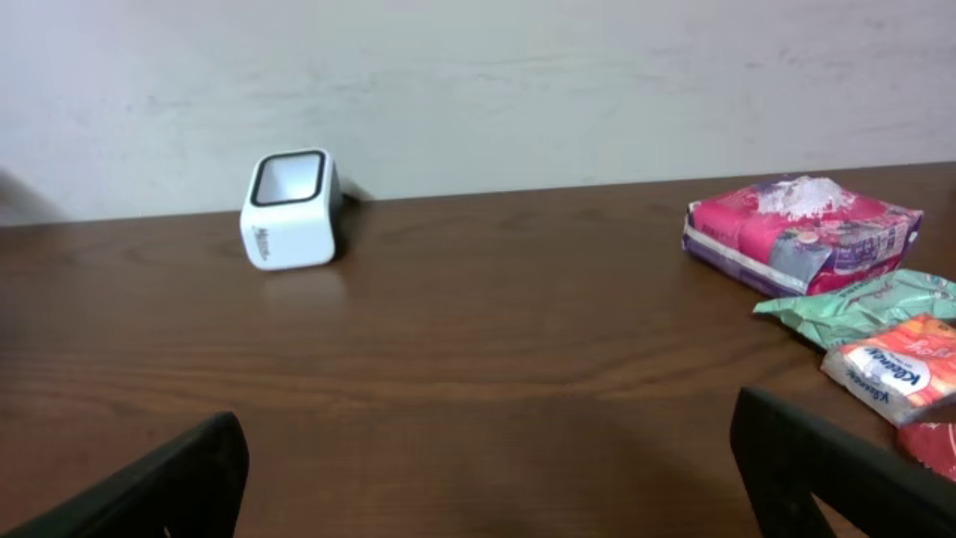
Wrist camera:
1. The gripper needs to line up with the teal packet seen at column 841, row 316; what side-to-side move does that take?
0.240 metres right.
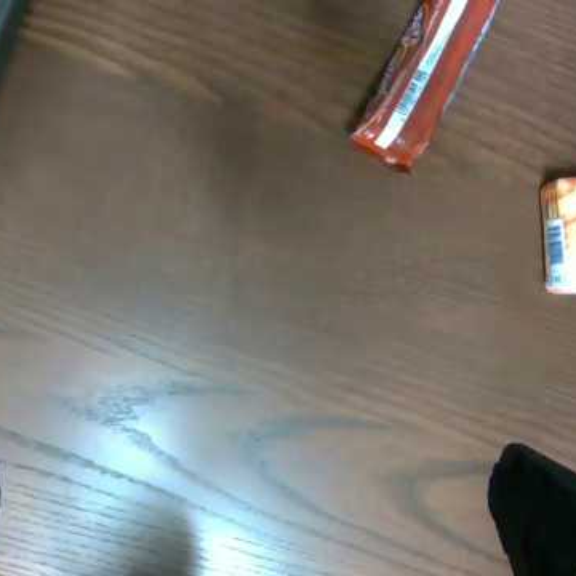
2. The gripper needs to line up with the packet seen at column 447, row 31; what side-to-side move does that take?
0.129 metres right.
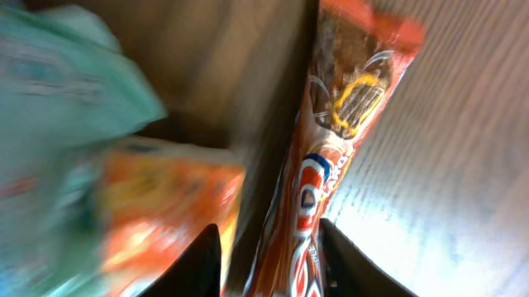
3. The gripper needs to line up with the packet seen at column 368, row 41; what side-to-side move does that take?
0.045 metres right.
